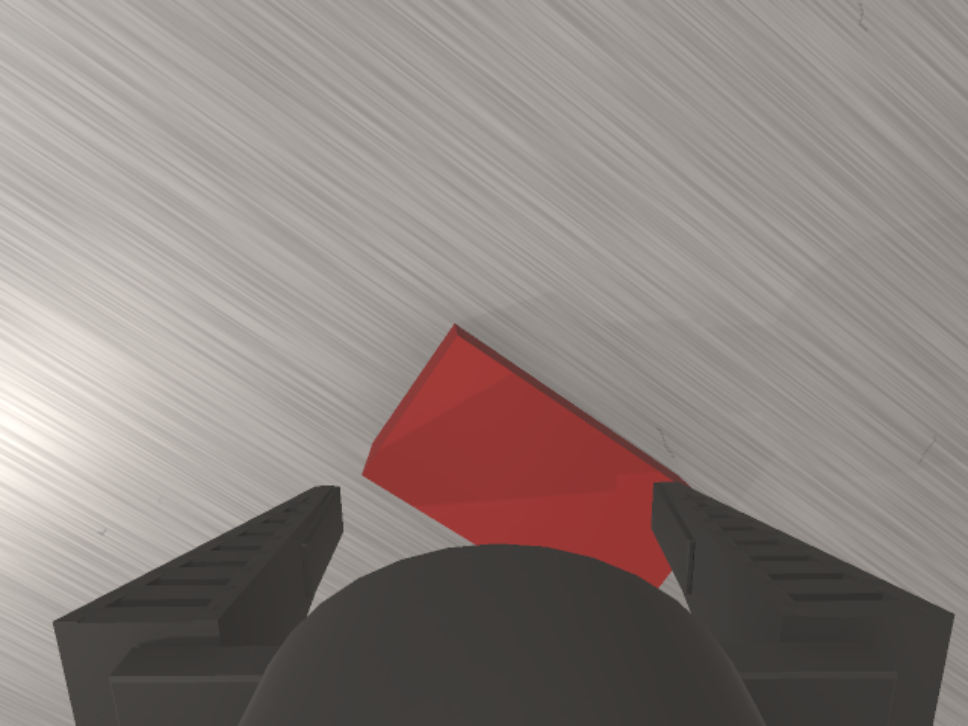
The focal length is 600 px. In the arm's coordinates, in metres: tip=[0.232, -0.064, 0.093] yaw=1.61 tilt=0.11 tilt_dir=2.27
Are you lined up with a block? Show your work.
Block: pixel (518, 463)
Spot straight below the gripper: (491, 488)
Gap right in the picture ≈ 0.007 m
Gap up in the picture ≈ 0.006 m
Picture right, in the arm's axes = (cos(yaw), sin(yaw)) = (cos(1.61), sin(1.61)) = (-0.039, 0.999)
Picture up, in the arm's axes = (-sin(yaw), cos(yaw)) = (-0.999, -0.039)
Move = gap right · picture right + gap up · picture up = 0.007 · (-0.039, 0.999) + 0.006 · (-0.999, -0.039) = (-0.006, 0.007) m
Target = tip + move = (0.232, -0.064) + (-0.006, 0.007) = (0.226, -0.057) m
Length of the move = √((-0.006)² + 0.007²) = 0.009 m
Lined up (within 0.02 m)? 0.009 < 0.02, so yes
